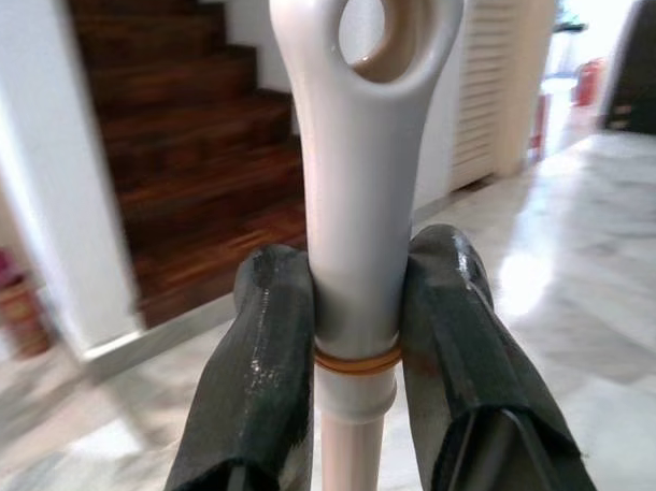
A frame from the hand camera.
Ranking pixel [389, 360] and pixel [108, 225] by depth, the farther comes out as pixel [108, 225].
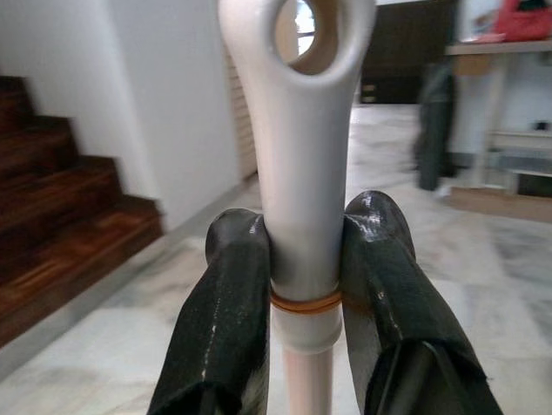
Ranking pixel [295, 366] and pixel [286, 190] by depth, the farther comes out as pixel [295, 366].
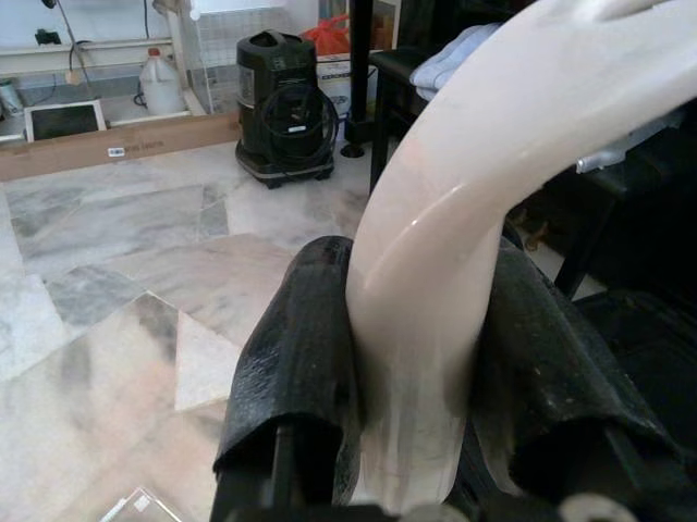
Ranking pixel [111, 236] and pixel [144, 414] by depth, the farther comes out as pixel [111, 236].
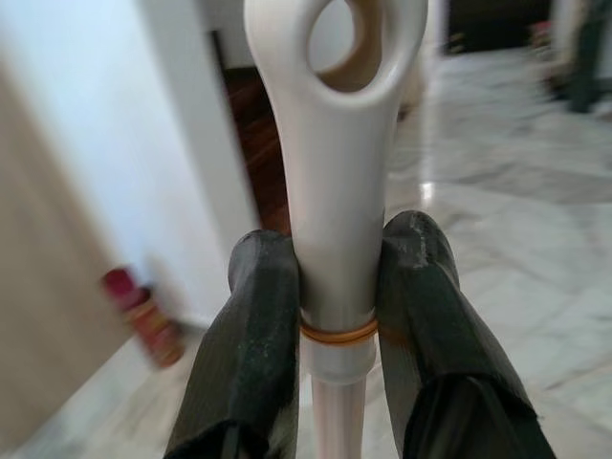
Ranking pixel [104, 153] and pixel [295, 105] by depth, the farther comes out as pixel [104, 153].
